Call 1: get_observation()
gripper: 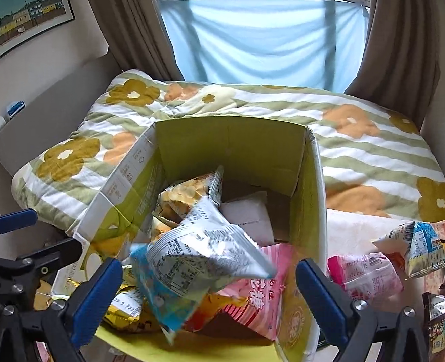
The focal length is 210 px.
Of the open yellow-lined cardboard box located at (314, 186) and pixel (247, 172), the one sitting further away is pixel (247, 172).
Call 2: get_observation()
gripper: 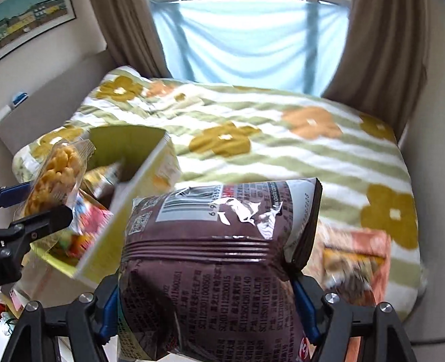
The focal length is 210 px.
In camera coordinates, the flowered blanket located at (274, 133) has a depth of 83.7 centimetres.
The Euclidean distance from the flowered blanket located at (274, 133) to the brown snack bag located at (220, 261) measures 83.0 centimetres.
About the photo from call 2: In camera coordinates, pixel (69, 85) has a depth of 101.4 centimetres.
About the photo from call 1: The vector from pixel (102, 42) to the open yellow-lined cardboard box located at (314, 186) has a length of 166.9 centimetres.
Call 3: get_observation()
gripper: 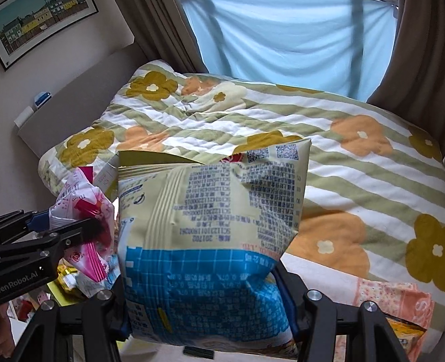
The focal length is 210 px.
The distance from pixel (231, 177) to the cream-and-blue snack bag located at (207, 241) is 2.7 centimetres.
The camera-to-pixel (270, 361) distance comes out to 21.6 centimetres.
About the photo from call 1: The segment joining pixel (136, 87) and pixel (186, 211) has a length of 110.0 centimetres.
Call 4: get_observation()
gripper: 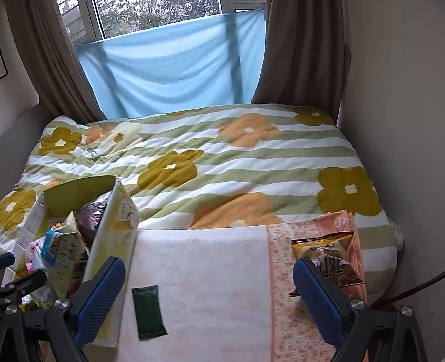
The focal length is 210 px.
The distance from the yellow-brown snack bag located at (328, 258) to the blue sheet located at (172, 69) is 143.1 centimetres.
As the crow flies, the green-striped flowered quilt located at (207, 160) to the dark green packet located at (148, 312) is 65.1 centimetres.
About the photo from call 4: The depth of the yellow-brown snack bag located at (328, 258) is 26.0 centimetres.
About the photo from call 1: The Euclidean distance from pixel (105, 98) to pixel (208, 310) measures 117.9 centimetres.
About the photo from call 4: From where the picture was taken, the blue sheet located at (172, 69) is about 126.8 centimetres away.
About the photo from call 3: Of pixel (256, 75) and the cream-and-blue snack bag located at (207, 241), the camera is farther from pixel (256, 75).
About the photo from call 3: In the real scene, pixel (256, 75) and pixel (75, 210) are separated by 147.0 centimetres, point to point.
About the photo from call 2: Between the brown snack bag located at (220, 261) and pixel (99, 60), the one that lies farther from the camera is pixel (99, 60).
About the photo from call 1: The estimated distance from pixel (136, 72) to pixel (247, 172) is 120.9 centimetres.
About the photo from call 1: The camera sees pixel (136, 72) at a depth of 113.9 centimetres.
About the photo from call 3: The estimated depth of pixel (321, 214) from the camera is 54.7 centimetres.
